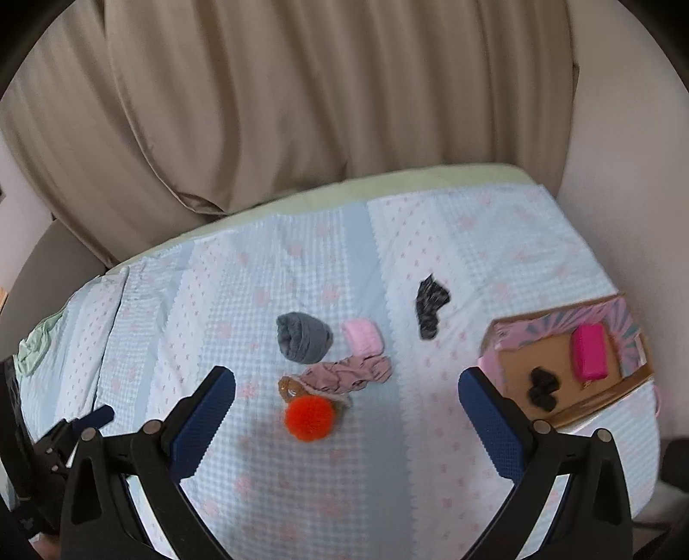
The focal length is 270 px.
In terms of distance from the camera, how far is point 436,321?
17.19 inches

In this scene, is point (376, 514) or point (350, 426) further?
point (350, 426)

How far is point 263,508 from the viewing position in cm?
31.1

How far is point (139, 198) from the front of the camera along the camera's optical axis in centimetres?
71.0

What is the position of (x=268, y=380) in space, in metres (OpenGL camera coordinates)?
(-0.145, -0.162, -0.455)

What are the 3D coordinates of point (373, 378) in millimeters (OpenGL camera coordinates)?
(43, -140, -413)

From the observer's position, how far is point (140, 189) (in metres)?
0.68

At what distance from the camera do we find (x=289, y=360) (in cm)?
44.2

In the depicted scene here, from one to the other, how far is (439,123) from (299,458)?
0.90 metres

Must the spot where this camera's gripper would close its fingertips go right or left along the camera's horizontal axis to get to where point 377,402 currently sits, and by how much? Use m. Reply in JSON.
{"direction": "right", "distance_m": 0.046}

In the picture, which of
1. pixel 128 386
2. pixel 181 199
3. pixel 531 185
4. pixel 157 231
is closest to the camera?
pixel 128 386

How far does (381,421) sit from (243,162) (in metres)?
0.77

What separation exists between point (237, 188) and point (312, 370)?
64.2 cm

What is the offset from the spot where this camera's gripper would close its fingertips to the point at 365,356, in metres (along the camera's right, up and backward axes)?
(0.029, -0.071, -0.305)

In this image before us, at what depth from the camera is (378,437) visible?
36.2cm

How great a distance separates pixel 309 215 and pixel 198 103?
0.48 metres

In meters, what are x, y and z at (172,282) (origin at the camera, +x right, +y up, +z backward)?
(-0.536, 0.027, -0.690)

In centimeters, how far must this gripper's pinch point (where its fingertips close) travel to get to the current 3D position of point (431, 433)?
30.4

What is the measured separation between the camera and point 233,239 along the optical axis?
71.3cm

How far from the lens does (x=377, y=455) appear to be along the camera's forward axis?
0.34 metres

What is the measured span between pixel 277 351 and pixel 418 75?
77.8cm

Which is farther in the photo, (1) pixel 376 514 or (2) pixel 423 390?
(2) pixel 423 390

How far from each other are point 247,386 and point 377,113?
0.77 m

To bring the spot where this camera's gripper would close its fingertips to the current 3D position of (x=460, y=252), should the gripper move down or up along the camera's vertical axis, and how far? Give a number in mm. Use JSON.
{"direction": "up", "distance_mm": 120}

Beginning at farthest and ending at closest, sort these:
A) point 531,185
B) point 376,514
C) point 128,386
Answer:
point 531,185 > point 128,386 > point 376,514

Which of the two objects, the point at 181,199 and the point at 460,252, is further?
the point at 181,199

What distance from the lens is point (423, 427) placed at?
0.35 metres
